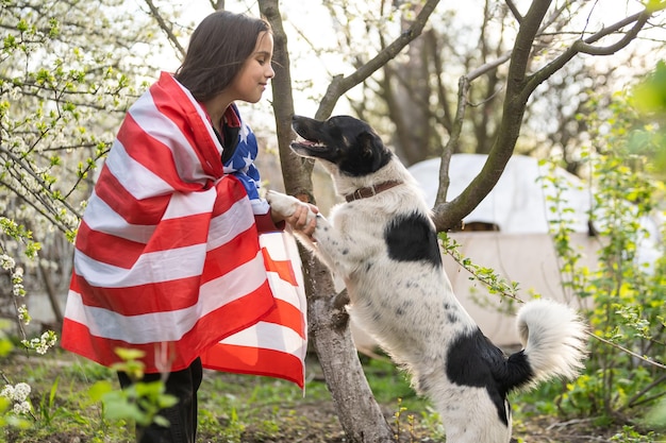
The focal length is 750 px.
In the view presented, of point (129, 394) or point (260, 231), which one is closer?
point (129, 394)

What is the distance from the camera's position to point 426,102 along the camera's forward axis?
47.5 ft

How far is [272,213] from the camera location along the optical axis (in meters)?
2.83

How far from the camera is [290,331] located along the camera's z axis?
3049 mm

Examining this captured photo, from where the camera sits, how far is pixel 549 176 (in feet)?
16.3

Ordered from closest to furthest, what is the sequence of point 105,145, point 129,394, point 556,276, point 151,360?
point 129,394 → point 151,360 → point 105,145 → point 556,276

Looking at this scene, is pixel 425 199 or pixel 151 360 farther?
pixel 425 199

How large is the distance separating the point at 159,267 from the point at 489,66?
2.14 metres

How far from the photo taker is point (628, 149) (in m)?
0.97

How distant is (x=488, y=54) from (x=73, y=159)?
8.83 m

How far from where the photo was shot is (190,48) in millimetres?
2750

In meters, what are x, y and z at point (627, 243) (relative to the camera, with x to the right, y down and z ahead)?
(1.95, 0.15, 5.00)

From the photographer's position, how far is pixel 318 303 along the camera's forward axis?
366 cm

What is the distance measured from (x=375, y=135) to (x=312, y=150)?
0.89 feet

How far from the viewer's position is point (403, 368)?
3.08 meters

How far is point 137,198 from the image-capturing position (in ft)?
8.00

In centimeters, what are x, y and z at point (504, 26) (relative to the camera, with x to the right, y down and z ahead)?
(104, -119, 457)

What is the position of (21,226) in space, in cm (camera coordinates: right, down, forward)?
(-130, 2, 313)

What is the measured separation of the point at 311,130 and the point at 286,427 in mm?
2037

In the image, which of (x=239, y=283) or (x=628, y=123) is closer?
(x=239, y=283)

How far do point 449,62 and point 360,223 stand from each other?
11580mm

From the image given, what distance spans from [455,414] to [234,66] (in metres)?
1.51

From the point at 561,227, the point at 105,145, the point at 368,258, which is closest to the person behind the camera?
the point at 368,258
